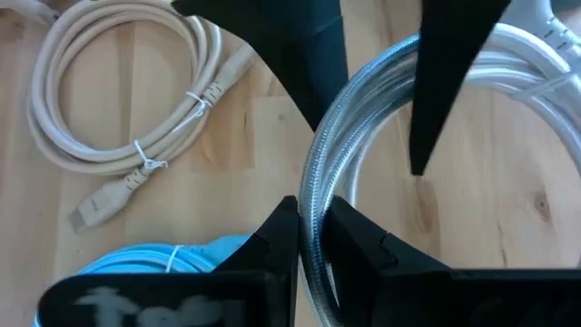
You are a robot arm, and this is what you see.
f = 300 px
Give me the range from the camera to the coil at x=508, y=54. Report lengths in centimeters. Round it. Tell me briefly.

About 10 cm.

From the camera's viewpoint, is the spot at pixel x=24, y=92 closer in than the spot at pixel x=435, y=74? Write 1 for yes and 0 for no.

0

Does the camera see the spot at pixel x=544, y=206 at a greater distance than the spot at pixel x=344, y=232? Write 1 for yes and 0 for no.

1

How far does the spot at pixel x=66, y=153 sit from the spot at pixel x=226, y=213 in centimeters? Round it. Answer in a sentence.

That's roughly 11 cm.

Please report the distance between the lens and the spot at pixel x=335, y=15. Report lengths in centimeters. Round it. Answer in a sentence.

It's 11 cm away.

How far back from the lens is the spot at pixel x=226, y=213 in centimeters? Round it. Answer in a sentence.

That's 19 cm.

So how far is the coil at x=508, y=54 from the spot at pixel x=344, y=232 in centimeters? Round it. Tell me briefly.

Best guess: 9 cm.

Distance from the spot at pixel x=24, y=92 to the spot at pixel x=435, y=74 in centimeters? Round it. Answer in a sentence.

That's roughly 28 cm.

